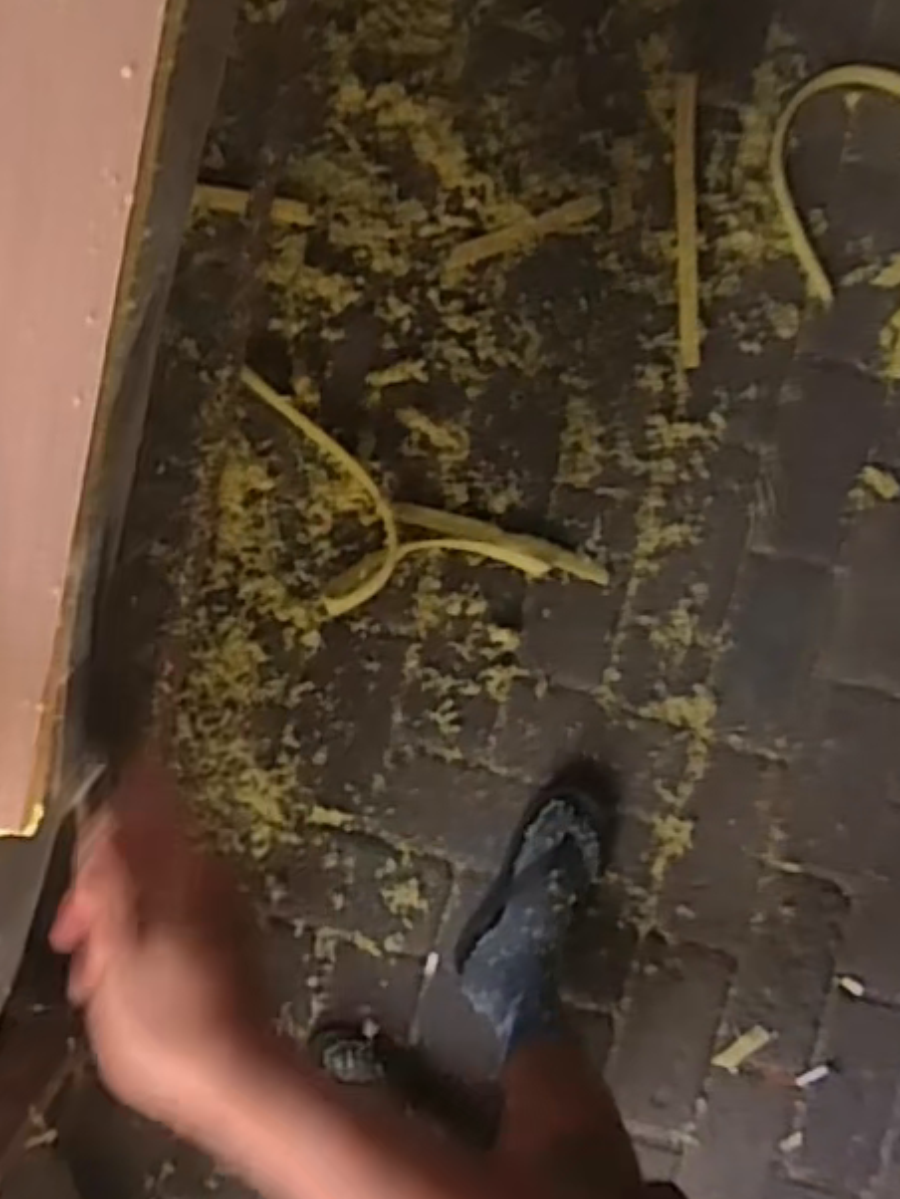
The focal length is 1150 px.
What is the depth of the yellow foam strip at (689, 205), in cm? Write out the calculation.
Endpoints: (681, 73), (691, 371)
Physical size ≈ 31.5 cm
Size in pixels = √((691 − 681)² + (371 − 73)²) = 298 px
Distance = focal length × physical size ÷ size in pixels = 1150 × 31.5 ÷ 298 = 121.6 cm
